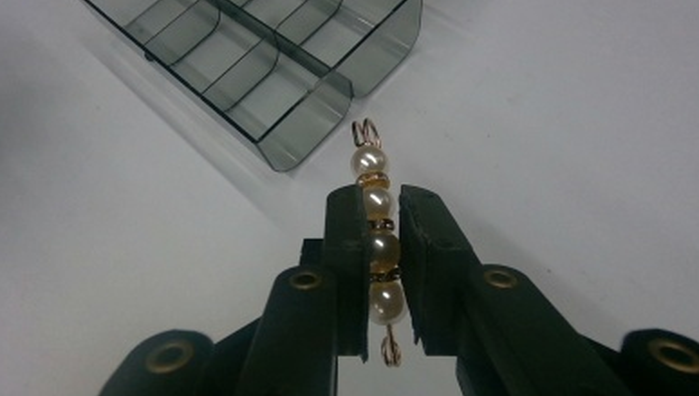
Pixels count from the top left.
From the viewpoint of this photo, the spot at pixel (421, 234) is 3.2 inches away.
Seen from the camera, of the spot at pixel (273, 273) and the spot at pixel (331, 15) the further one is the spot at pixel (331, 15).
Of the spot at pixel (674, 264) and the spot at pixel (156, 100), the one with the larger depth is the spot at pixel (156, 100).
